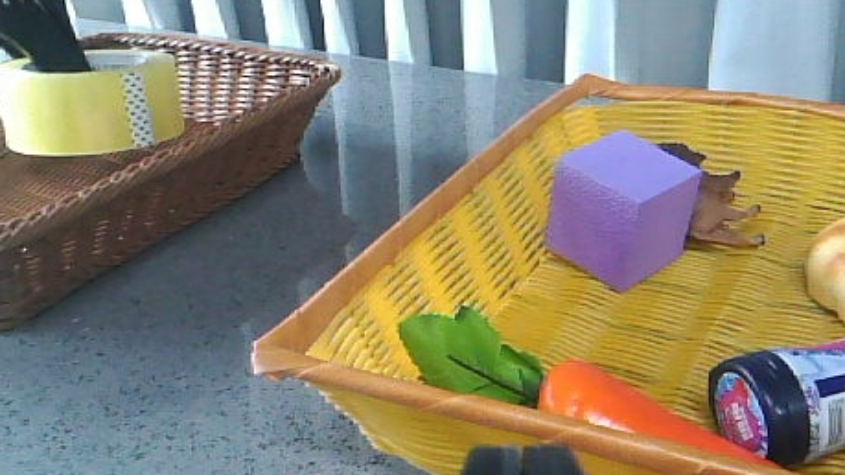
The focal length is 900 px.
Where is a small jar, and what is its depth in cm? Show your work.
Location: (792, 404)
Endpoints: (812, 347), (838, 451)
Size in pixels = √((838 - 812)² + (451 - 347)²) = 107 px
Real size ≈ 4.3 cm
Depth = focal length × real size / size in pixels = 900 × 4.3 / 107 = 36.2 cm
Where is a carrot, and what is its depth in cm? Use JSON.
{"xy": [580, 391], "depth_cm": 35.7}
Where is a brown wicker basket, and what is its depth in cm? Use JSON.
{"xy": [28, 225], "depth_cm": 45.0}
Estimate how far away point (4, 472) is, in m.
0.39
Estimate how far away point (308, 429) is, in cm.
41.6
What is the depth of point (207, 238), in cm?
57.2
